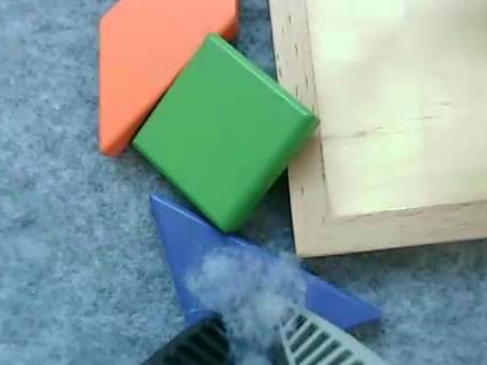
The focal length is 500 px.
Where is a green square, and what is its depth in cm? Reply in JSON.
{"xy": [227, 128], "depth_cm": 11.9}
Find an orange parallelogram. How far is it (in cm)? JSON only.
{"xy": [182, 0], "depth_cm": 12.7}
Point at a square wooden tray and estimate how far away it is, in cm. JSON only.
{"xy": [481, 110], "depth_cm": 13.0}
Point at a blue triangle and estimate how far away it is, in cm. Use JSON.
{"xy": [190, 238], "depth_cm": 12.4}
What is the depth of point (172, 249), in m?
0.124
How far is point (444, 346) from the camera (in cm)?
12.8
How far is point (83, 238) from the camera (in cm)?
13.2
